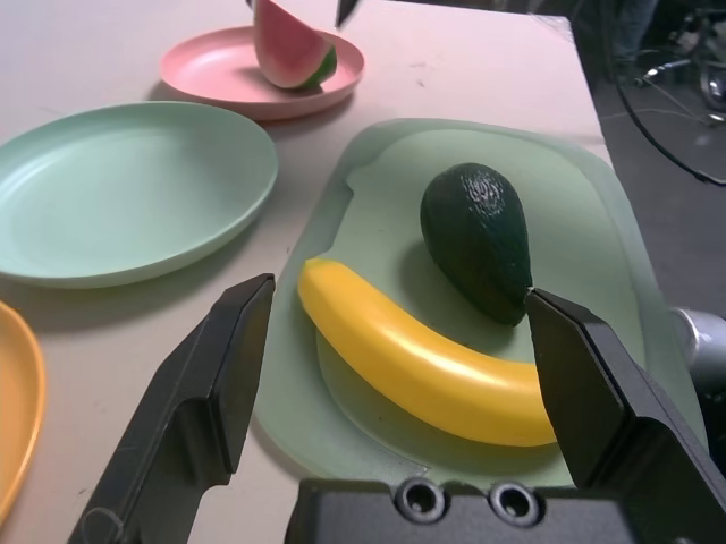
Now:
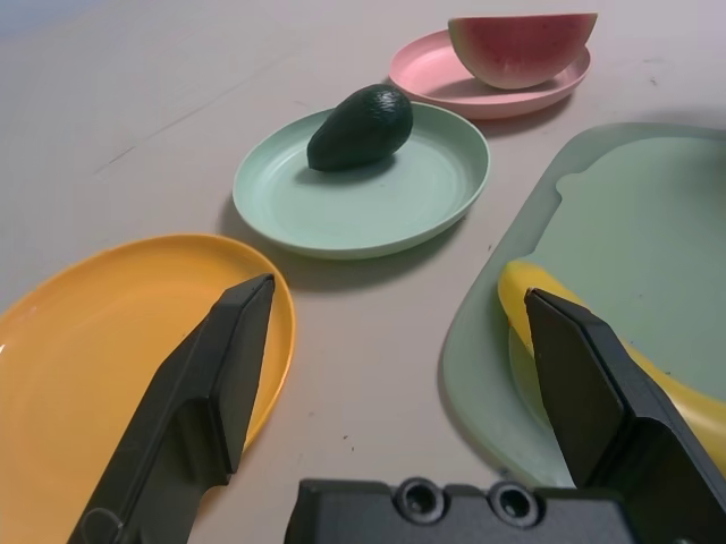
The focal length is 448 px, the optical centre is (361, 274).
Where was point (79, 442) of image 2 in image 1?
out of view
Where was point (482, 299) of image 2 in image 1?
[285, 305]
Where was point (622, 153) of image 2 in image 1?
[403, 146]
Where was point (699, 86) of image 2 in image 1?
[456, 86]
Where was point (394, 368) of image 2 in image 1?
hidden
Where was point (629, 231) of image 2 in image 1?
[417, 217]
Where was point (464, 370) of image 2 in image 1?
[271, 389]
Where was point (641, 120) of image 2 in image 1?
[415, 116]
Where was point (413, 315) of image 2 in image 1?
hidden
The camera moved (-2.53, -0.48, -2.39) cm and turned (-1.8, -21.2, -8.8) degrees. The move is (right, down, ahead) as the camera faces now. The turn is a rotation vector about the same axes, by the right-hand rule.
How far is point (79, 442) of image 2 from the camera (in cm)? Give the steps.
In image 1: out of view, so can't triangulate
Estimated depth ≈ 23.5 cm
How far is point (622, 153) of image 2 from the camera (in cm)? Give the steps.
In image 1: (403, 146)
Lens distortion: small
With the camera's turn undone = (403, 146) rotated by (1.8, 21.2, 8.8) degrees = (610, 137)
Parallax in y = 137 − 153 = -16 px
Pixels from centre = 137 − 274 = -137 px
Depth = (focal length × move down − pixels from centre × move ahead) ÷ parallax = (448 × (-0.48) − (-137) × (-2.39)) ÷ (-16) = (-215.04 − 327.43) ÷ (-16) = -542.47 ÷ (-16) = 33.9 cm
